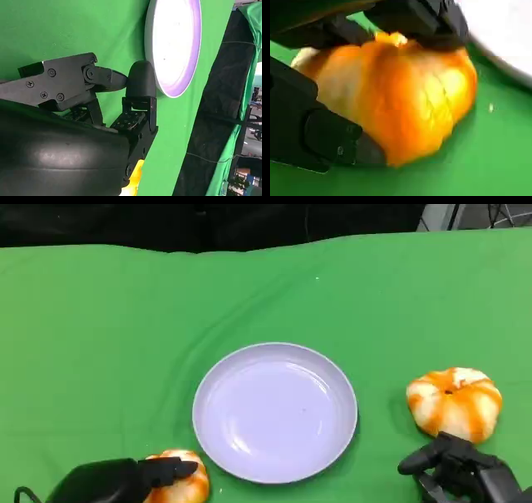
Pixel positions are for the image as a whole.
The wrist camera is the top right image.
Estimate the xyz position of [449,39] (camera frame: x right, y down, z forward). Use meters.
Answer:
(0.021, -0.026, 0.144)

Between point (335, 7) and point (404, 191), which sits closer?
point (335, 7)

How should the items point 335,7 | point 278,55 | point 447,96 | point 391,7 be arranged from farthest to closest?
point 278,55
point 447,96
point 391,7
point 335,7

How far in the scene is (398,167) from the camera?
162mm

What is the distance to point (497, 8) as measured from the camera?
230 mm

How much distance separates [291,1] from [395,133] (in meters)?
0.079

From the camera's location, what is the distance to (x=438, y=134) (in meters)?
0.141

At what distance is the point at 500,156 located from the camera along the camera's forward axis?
0.166 metres

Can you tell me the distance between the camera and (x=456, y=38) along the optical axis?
143 millimetres

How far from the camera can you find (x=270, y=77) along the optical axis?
0.090 meters

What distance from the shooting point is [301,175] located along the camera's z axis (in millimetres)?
160

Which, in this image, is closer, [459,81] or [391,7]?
[391,7]

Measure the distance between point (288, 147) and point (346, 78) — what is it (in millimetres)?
54

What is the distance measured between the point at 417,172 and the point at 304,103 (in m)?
0.081

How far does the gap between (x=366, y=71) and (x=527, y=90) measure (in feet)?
0.335

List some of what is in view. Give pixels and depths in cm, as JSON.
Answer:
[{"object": "bread", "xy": [411, 95], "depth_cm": 13.4}]

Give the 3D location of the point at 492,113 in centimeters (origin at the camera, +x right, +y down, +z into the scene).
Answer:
(5.0, 0.8, 18.2)

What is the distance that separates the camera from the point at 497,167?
0.162m
